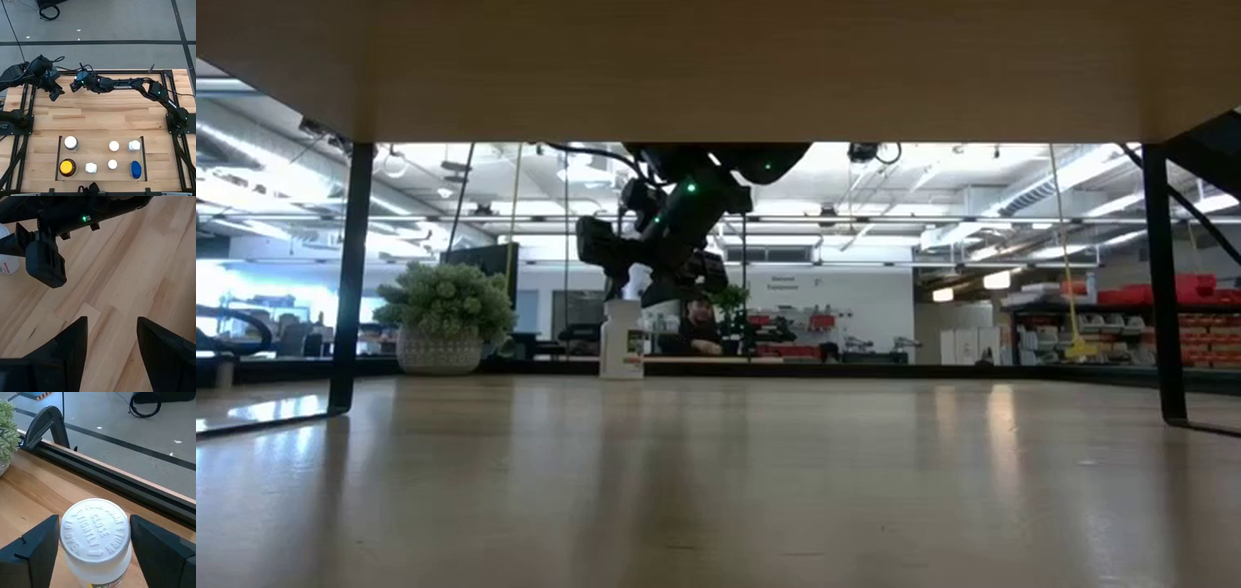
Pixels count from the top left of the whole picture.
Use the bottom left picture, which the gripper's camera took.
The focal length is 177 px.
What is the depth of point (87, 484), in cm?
25.0
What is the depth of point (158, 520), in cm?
20.4
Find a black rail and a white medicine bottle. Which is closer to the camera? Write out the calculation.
Black rail: at (135, 495), depth ~ 21.4 cm
White medicine bottle: at (94, 539), depth ~ 9.7 cm
Depths: 9.7 < 21.4
Closer: white medicine bottle
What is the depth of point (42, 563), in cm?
7.2
